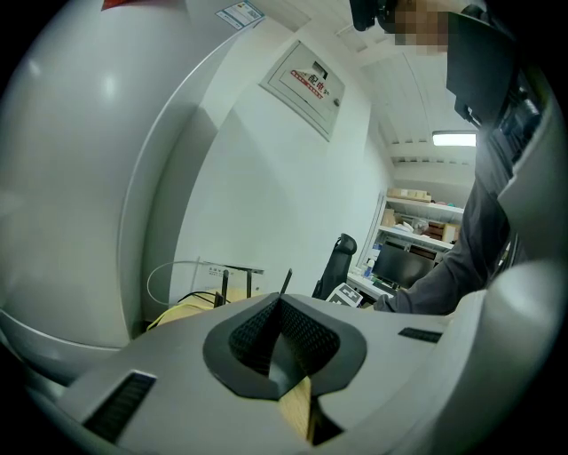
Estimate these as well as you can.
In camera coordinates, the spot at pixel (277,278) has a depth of 71.8 centimeters.
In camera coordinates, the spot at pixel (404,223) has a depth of 163.3 centimeters.
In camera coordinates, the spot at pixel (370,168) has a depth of 158.2 centimeters.
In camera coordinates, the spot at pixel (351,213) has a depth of 153.3 centimeters.
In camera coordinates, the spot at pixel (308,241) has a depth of 77.6 centimeters.
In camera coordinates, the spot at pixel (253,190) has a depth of 54.0 centimeters.
